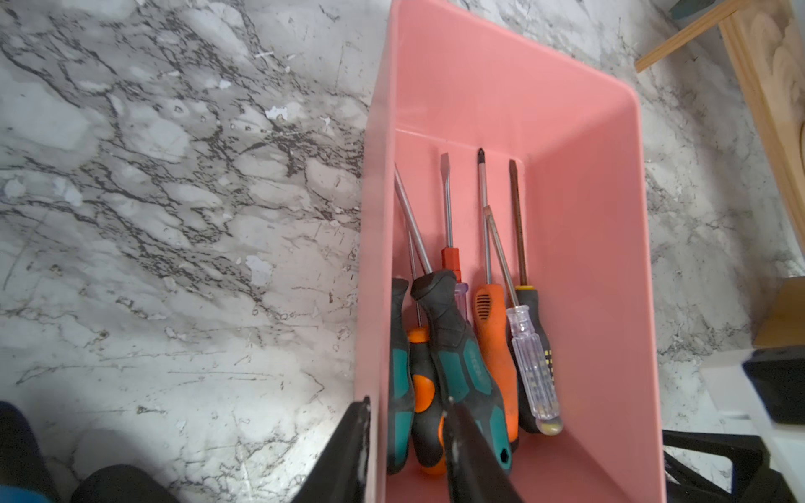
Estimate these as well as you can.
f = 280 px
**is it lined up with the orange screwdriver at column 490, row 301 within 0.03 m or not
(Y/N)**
N

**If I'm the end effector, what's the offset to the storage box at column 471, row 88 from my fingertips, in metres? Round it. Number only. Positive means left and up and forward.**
-0.04, +0.10, +0.12

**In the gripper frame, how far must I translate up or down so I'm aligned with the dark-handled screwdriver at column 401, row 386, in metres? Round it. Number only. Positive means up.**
-0.04

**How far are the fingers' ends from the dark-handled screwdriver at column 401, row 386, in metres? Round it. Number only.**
0.06

